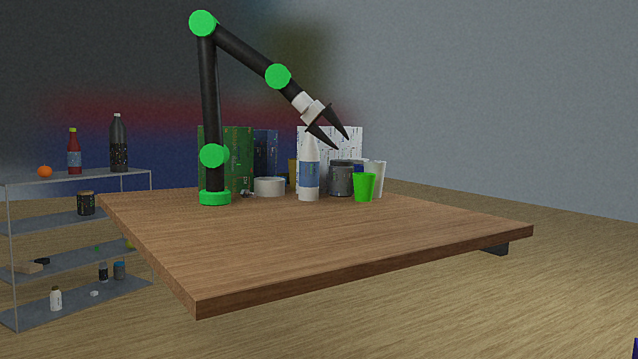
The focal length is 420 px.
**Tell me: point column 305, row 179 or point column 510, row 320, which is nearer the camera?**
point column 305, row 179

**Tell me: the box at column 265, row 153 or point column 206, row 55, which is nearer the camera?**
point column 206, row 55

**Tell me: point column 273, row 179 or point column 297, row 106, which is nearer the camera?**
point column 297, row 106

